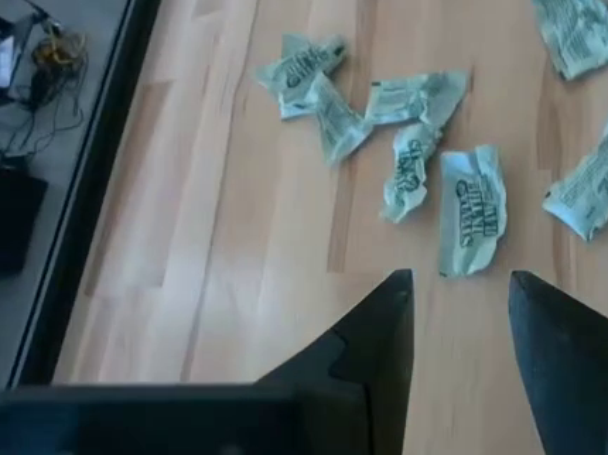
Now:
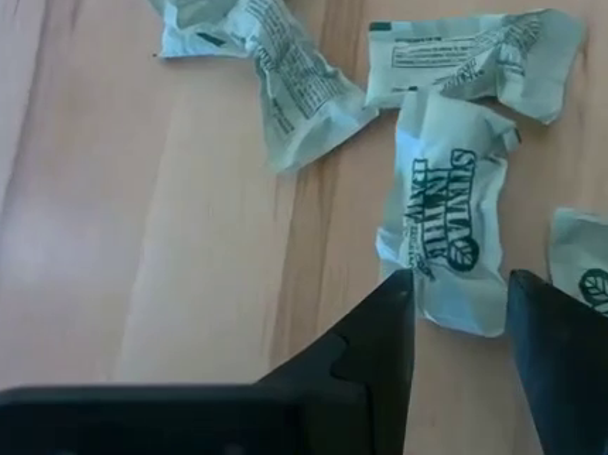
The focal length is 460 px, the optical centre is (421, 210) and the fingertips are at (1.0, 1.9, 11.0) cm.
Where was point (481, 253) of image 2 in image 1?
[419, 181]
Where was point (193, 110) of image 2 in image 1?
[293, 143]
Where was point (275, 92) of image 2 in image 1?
[326, 126]
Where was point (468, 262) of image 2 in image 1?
[414, 187]
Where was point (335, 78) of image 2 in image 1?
[354, 115]
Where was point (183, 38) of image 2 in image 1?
[288, 108]
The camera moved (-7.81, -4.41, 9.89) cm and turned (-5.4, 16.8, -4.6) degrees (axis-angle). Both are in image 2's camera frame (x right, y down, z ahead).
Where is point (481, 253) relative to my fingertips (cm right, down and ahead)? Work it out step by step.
Same point in image 1: (419, 181)
Lens distortion: small
Corrected for the turn = (419, 181) rotated by (5.4, -16.8, 4.6) degrees = (284, 129)
Shift in x = 284 - 481 = -197 px
Pixels from centre = 284 - 421 = -137 px
Depth = (focal length · move right - pixels from centre · move ahead) / shift = (460 · (-7.81) - (-137) · 9.89) / (-197) = (-3592.6 - (-1354.93)) / (-197) = -2237.67 / (-197) = 11.4 cm
Right of the camera = (x - centre x) · depth / focal length = (481 - 421) · 11.4 / 460 = 1.5 cm
Down from the camera = (y - centre y) · depth / focal length = (253 - 210) · 11.4 / 460 = 1.1 cm
From the fingertips = (right, down, depth) - fingertips = (1.5, 1.1, 11.4) - (1.0, 1.9, 11.0) = (0.5, -0.8, 0.4) cm
Between the fingers? maybe
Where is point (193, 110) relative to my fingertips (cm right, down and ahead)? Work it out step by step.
Same point in image 1: (293, 143)
Lens distortion: small
Corrected for the turn = (293, 143) rotated by (5.4, -16.8, 4.6) degrees = (134, 67)
Shift in x = 134 - 193 = -59 px
Pixels from centre = 134 - 421 = -287 px
Depth = (focal length · move right - pixels from centre · move ahead) / shift = (460 · (-7.81) - (-287) · 9.89) / (-59) = (-3592.6 - (-2838.43)) / (-59) = -754.17 / (-59) = 12.8 cm
Right of the camera = (x - centre x) · depth / focal length = (193 - 421) · 12.8 / 460 = -6.3 cm
Down from the camera = (y - centre y) · depth / focal length = (110 - 210) · 12.8 / 460 = -2.8 cm
From the fingertips = (right, down, depth) - fingertips = (-6.3, -2.8, 12.8) - (1.0, 1.9, 11.0) = (-7.3, -4.7, 1.8) cm
Between the fingers? no
